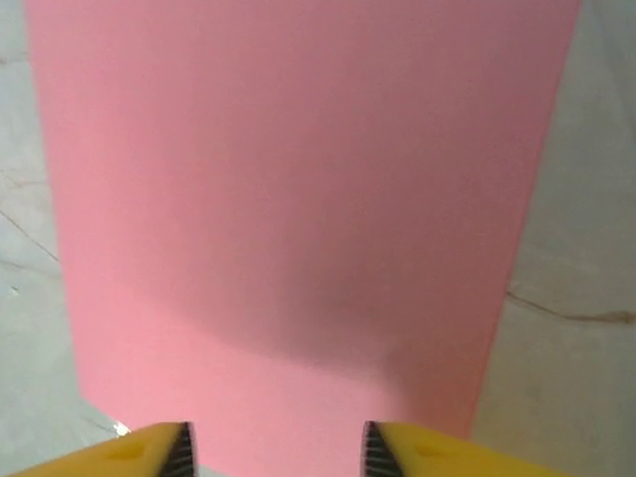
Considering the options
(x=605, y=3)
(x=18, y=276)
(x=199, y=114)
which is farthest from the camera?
(x=18, y=276)

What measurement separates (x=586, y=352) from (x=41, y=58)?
0.366 ft

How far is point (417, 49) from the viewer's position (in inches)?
2.95

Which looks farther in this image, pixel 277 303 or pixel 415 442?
pixel 277 303

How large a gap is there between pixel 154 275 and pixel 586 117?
0.279ft

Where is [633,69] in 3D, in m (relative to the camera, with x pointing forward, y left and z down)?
(0.065, -0.035, -0.019)

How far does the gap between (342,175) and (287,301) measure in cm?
2.8

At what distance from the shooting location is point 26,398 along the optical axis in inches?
6.56

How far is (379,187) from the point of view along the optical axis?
3.35 inches

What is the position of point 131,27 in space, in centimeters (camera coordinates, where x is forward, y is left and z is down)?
(9.5, 3.3, -3.7)

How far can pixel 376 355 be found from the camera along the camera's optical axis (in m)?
0.097

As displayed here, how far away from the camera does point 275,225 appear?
0.317 ft

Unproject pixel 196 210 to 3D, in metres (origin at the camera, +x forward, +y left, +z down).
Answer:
(0.104, 0.023, -0.005)

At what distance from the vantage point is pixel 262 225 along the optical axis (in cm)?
9.8

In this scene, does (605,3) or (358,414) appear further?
(358,414)

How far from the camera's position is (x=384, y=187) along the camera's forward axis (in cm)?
8.4

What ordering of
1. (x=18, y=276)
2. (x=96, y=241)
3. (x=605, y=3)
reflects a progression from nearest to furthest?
(x=605, y=3) → (x=96, y=241) → (x=18, y=276)

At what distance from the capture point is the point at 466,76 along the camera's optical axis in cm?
7.4

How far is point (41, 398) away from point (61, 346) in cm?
2.9

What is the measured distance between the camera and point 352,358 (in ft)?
0.327

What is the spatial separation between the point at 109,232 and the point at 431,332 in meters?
0.072

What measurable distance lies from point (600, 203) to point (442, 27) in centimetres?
3.0

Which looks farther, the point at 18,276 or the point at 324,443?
the point at 18,276
